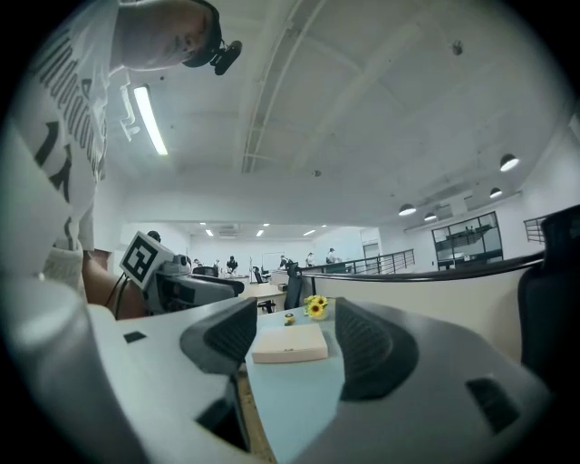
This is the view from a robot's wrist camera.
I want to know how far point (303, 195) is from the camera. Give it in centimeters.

362.5 cm

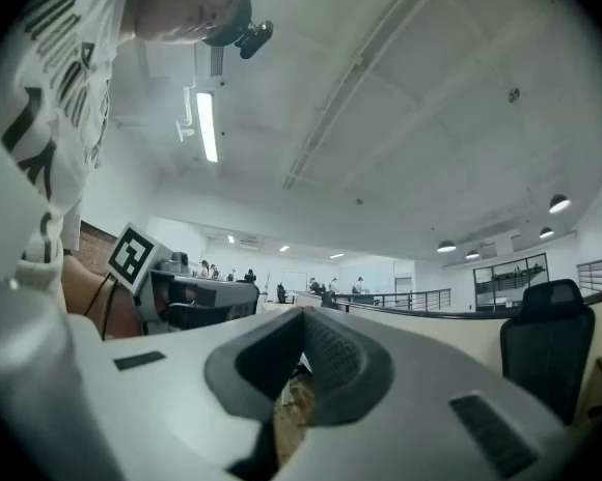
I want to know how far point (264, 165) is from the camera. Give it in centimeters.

301.8 cm

